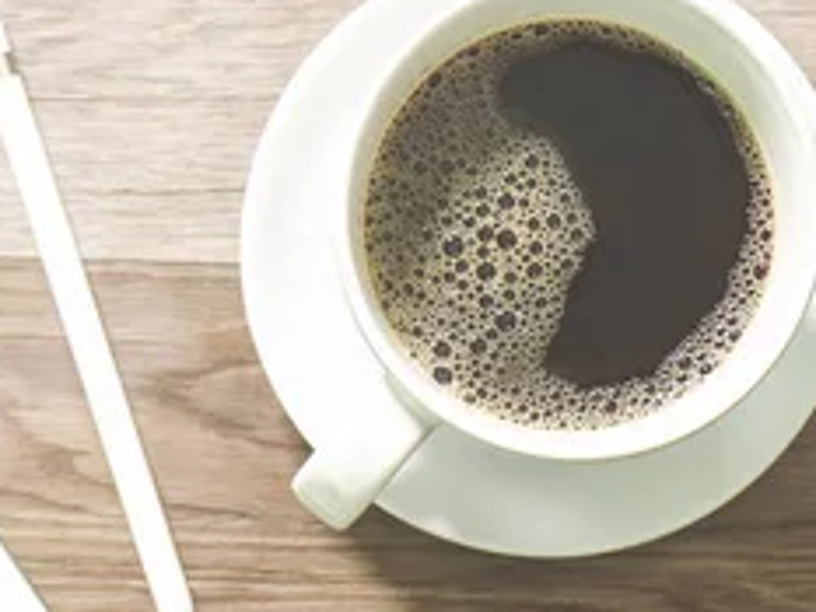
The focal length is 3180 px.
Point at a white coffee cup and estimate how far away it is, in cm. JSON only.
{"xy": [716, 57], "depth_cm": 69.6}
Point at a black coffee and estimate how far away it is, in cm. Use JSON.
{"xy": [569, 225], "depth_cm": 72.2}
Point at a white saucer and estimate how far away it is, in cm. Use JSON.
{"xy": [460, 463], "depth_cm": 74.0}
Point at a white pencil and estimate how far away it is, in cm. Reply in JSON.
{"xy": [82, 326], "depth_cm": 76.4}
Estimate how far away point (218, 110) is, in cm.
76.7
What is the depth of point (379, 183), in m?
0.718
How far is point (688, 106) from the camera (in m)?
0.711
